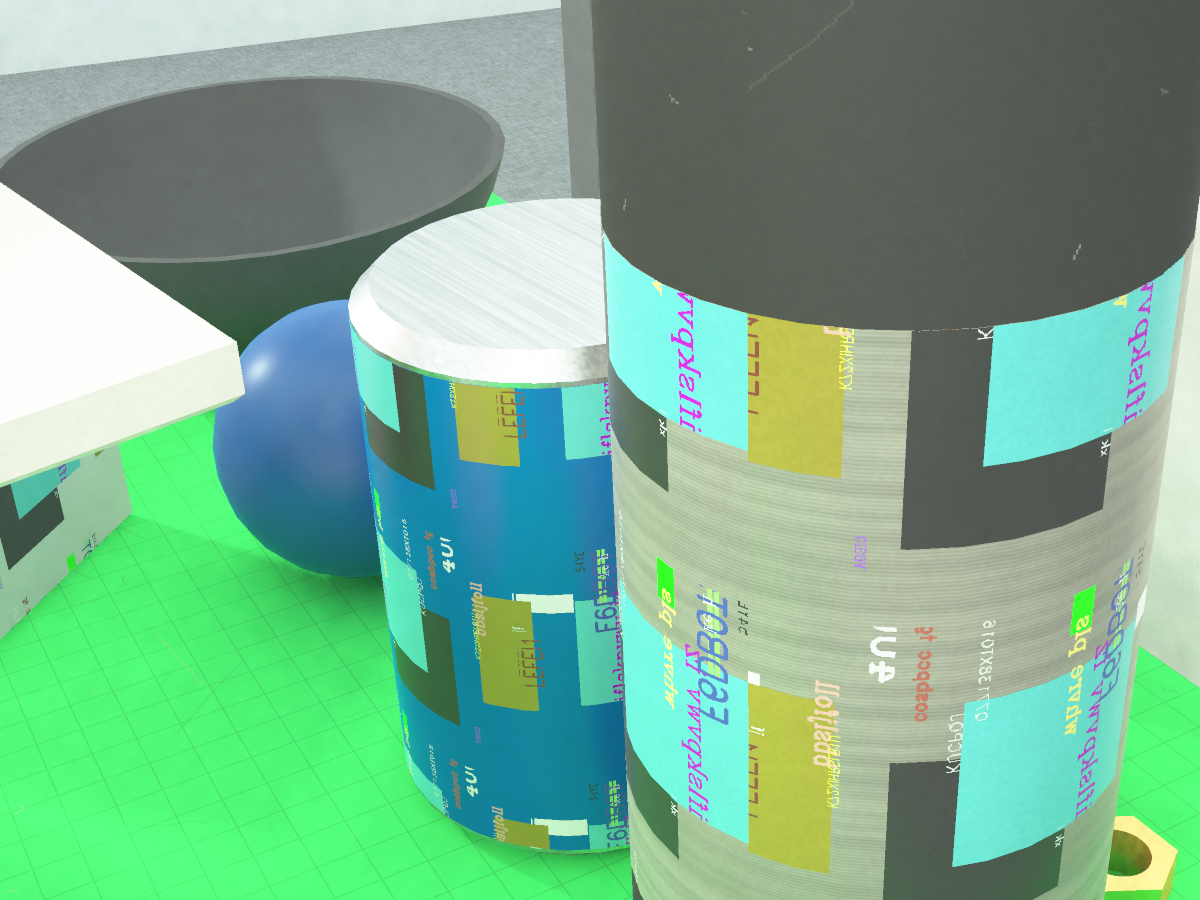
1. How much further from the camera does the bowl near <260, 186> appear to be than the surface at <818, 124> in centimetres? Just the number.
41.7
2. Distance, the surface at <818, 124> to the bowl near <260, 186> in centimetres? Just the number.
44.3
3. Tell me the depth offset from the surface at <1033, 713> to the surface at <349, 353>. In centimetres, please. Just the number.
16.5
4. From the surface at <121, 503>, how far is the surface at <1033, 713> in centimetres? Just the number.
28.9
5. Guess how far the surface at <121, 503> is from the lens. In centimetres, please. Just the number.
45.0
6. How distant is the surface at <321, 674> from the surface at <1001, 339> in centimetres? Just the number.
23.3
7. Which one is more distant from the lens: the surface at <1001, 339> or the surface at <321, 674>?
surface at <321, 674>
